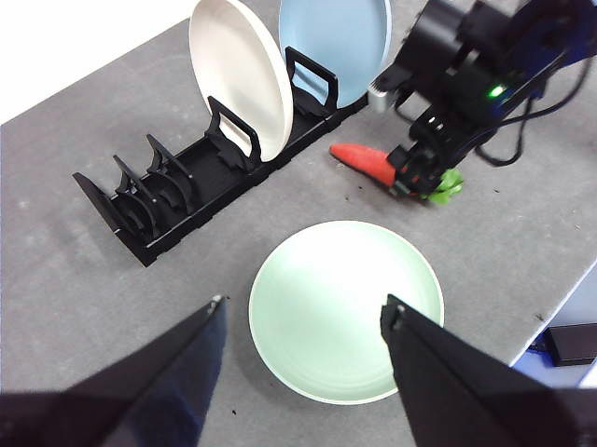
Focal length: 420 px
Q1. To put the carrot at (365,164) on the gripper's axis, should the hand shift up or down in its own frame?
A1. down

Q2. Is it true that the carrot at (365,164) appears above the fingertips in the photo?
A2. yes

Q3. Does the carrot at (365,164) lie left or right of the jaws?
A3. right

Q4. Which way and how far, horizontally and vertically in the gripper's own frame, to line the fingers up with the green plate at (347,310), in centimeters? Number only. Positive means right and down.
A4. (4.6, 17.7)

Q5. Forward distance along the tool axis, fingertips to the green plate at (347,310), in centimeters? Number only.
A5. 28.2

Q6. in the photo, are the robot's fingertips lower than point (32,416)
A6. no

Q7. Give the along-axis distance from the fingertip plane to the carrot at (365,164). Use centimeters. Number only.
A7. 42.8

